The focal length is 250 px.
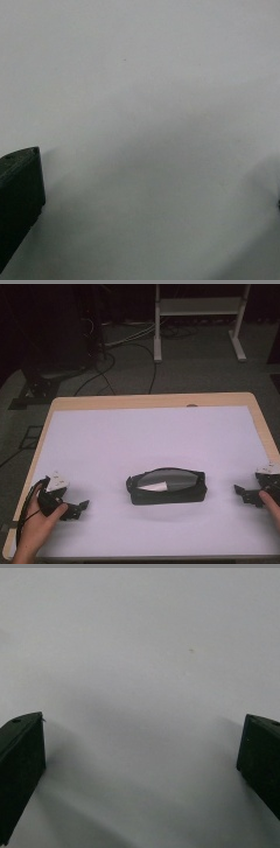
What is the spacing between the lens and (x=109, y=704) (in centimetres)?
11.5

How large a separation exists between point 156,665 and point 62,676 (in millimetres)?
47

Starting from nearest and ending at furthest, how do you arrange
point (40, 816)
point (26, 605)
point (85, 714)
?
point (40, 816) < point (85, 714) < point (26, 605)

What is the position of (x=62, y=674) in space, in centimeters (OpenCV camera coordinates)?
(-3.8, -1.6, 12.1)

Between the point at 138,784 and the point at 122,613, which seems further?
the point at 122,613

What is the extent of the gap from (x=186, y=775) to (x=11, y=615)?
0.126 meters

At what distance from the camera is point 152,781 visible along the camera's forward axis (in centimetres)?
10.1

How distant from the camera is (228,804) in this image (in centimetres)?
10.0

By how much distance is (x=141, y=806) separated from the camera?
9.6 cm

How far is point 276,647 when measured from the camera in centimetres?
14.0

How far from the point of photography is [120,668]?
0.413 feet

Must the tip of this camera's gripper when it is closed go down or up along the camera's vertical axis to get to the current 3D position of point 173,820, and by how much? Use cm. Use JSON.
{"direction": "down", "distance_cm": 3.3}

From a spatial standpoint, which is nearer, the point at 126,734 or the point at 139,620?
the point at 126,734

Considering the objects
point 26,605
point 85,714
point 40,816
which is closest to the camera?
point 40,816

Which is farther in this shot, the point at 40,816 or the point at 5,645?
the point at 5,645

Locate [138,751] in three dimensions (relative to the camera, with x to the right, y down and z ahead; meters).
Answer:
(-0.001, 0.018, 0.106)

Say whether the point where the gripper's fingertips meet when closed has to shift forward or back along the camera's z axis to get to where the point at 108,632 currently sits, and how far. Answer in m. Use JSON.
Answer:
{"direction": "forward", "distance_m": 0.024}

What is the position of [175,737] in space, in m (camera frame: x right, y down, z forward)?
(0.015, 0.013, 0.111)

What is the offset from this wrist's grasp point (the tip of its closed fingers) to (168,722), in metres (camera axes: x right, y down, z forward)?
(0.014, -0.002, 0.001)

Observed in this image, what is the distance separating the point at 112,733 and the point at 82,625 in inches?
2.62

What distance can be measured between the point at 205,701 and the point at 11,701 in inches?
3.55

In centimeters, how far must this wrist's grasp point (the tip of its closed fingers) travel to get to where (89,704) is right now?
2.4

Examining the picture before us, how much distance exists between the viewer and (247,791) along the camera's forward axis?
9.7 centimetres

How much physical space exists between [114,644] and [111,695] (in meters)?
0.032

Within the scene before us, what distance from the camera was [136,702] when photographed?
11.7 cm

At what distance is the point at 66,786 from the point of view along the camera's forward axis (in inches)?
3.80

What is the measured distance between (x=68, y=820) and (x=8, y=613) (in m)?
0.117
